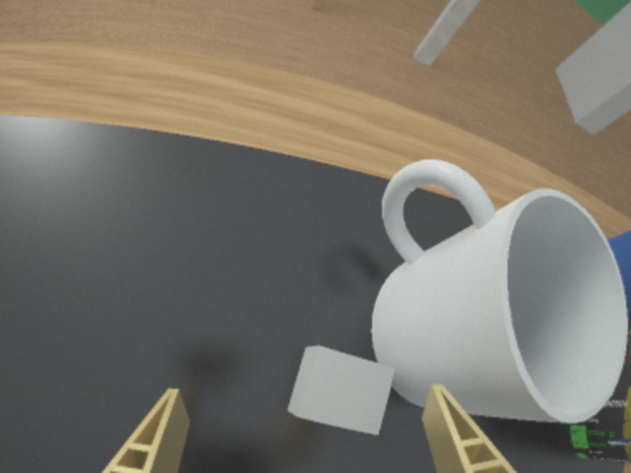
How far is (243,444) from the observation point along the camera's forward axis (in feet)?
0.470

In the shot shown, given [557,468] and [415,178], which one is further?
[557,468]

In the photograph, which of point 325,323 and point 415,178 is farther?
point 325,323

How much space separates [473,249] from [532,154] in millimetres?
1710

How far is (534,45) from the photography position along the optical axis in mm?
1975

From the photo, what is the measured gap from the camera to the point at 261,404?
0.499ft

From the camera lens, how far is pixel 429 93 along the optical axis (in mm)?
1370

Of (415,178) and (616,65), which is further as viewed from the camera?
(616,65)

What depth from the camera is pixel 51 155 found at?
16.1 centimetres

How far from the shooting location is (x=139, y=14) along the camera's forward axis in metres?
1.126

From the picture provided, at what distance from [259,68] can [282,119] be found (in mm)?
45

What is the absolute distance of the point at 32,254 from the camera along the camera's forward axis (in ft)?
0.466

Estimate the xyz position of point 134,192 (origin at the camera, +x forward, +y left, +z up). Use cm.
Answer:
(16.8, 9.2, 2.4)

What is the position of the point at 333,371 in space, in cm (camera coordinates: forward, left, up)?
(14.6, -0.8, -5.7)

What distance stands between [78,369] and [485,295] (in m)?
0.170

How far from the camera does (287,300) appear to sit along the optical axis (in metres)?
0.172

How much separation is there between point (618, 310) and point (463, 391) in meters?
0.084
